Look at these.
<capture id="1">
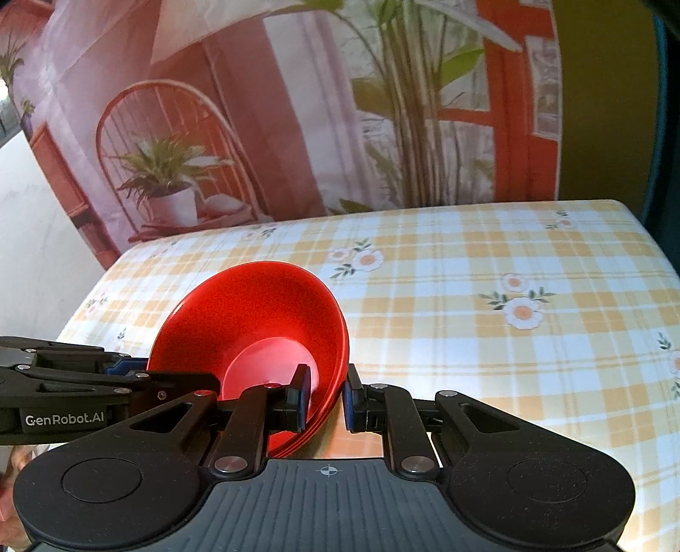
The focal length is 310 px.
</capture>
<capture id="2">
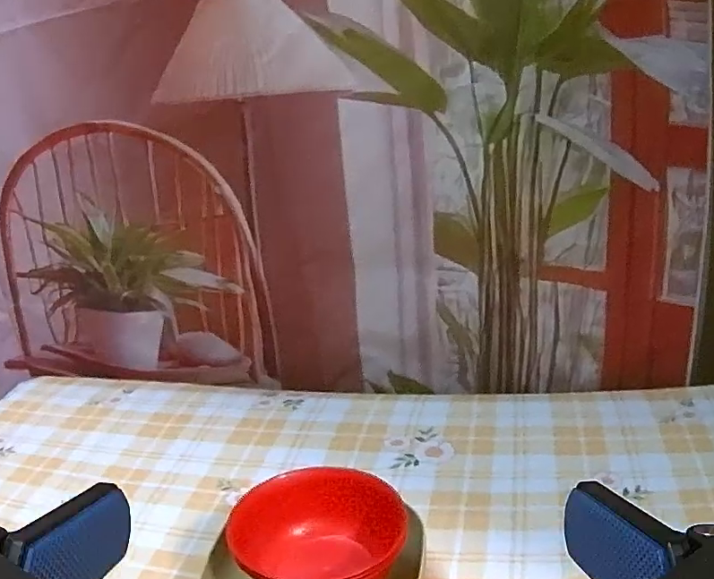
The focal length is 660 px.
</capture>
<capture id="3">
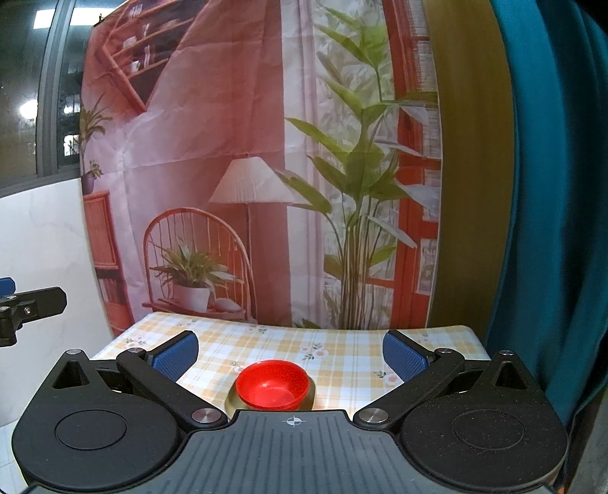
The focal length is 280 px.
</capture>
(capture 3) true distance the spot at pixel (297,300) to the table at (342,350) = 22.6cm
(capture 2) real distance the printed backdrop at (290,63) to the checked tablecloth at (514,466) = 46.5cm
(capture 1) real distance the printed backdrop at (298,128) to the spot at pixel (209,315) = 37.7cm
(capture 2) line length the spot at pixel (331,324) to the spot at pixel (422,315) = 11.1cm
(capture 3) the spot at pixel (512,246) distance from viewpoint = 62.3cm
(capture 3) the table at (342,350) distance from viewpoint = 62.7cm
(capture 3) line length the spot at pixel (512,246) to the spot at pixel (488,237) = 8.2cm
